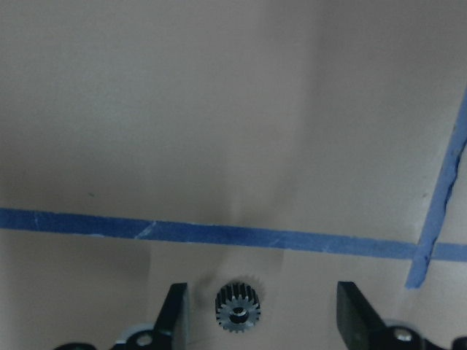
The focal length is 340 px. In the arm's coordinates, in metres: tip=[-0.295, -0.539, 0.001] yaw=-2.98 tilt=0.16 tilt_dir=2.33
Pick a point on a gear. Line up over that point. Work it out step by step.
Gear: at (237, 302)
Where the gripper would land: (259, 287)
Offset right in the image ≈ -0.012 m
Offset up in the image ≈ -0.002 m
Image right, in the arm's axes = (cos(yaw), sin(yaw)) = (cos(-2.98), sin(-2.98)) = (-0.987, -0.161)
Image up, in the arm's axes = (-sin(yaw), cos(yaw)) = (0.161, -0.987)
Move = offset right × image right + offset up × image up = -0.012 × (-0.987, -0.161) + (-0.002) × (0.161, -0.987) = (0.012, 0.004) m
Target = tip + move = (-0.295, -0.539) + (0.012, 0.004) = (-0.283, -0.535) m
Distance to move = √(0.012² + 0.004²) = 0.013 m
Lined up before the move (within 0.02 m)? 0.013 < 0.02, so yes
